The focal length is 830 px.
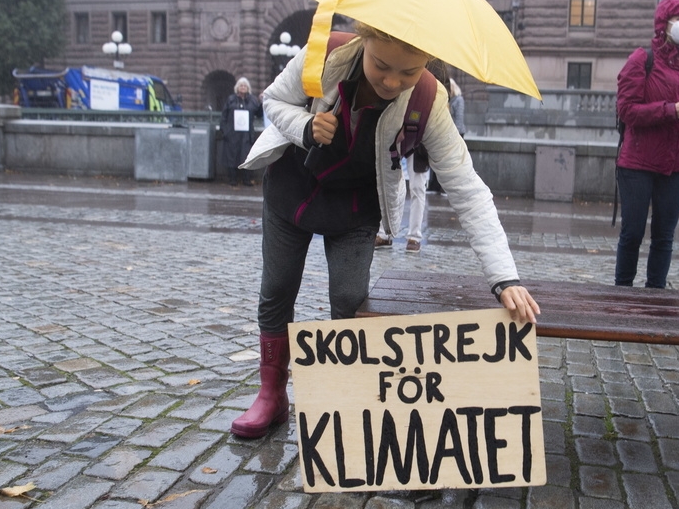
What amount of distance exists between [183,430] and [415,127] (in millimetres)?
1508

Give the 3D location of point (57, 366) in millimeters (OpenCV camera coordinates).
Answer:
(-1354, 540, 4073)

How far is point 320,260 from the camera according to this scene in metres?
7.30

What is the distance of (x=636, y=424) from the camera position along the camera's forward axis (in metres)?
3.40

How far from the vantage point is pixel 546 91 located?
90.8ft

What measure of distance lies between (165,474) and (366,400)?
768 millimetres

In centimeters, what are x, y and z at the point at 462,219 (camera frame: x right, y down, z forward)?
(41, -12, 276)

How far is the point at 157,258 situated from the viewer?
23.6 feet

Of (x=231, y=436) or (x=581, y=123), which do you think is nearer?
(x=231, y=436)

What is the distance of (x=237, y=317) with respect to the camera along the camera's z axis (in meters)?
5.13

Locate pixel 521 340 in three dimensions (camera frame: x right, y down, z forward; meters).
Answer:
(0.57, 0.27, 2.58)

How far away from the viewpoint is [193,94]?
160 ft

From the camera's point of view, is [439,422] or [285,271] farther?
[285,271]

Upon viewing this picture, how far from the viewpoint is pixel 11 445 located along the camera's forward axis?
10.2 ft

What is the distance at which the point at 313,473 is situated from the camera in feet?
8.82

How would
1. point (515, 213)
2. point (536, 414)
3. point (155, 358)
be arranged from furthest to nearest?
point (515, 213)
point (155, 358)
point (536, 414)

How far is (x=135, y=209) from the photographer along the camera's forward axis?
10917 millimetres

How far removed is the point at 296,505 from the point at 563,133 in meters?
23.3

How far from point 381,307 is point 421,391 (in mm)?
350

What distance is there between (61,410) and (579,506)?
2.10 meters

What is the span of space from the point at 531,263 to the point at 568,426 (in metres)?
4.05

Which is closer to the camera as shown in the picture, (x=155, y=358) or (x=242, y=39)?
(x=155, y=358)

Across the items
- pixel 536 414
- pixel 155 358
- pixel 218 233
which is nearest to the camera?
pixel 536 414
